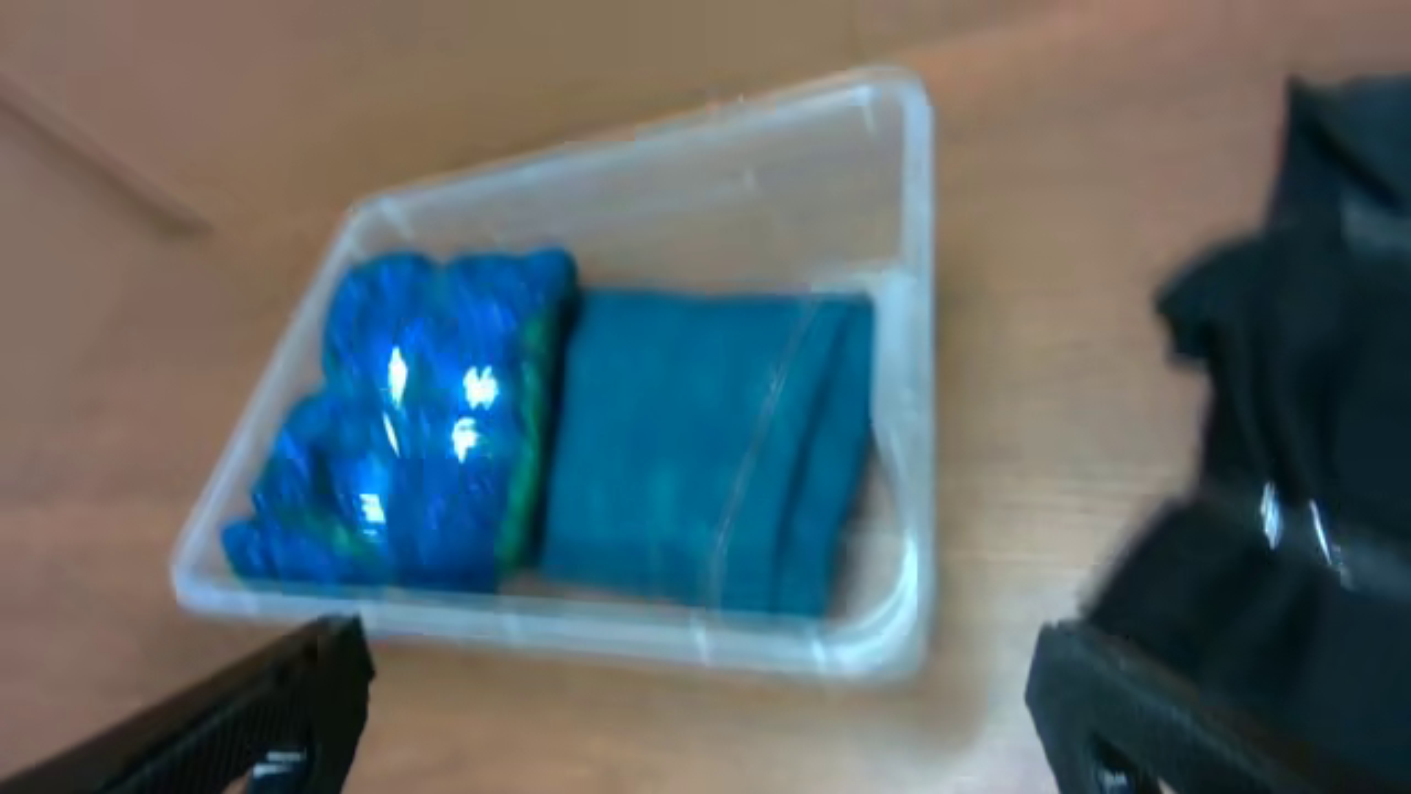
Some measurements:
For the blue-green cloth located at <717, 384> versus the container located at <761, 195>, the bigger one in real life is the container.
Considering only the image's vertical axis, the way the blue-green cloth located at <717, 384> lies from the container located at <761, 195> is down.
